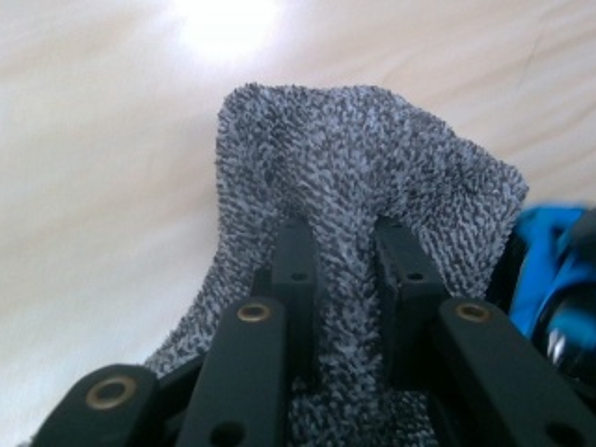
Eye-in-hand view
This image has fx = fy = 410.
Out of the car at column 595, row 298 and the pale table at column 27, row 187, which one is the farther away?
the pale table
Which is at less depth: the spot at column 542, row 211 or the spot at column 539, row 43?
the spot at column 542, row 211
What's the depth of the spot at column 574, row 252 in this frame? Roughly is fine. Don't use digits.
four inches
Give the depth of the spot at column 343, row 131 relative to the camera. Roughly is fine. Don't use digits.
three inches
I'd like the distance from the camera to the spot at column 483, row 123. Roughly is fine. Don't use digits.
seven inches
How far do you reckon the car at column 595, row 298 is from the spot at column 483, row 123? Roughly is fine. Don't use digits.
three inches
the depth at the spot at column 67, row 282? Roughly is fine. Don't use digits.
five inches
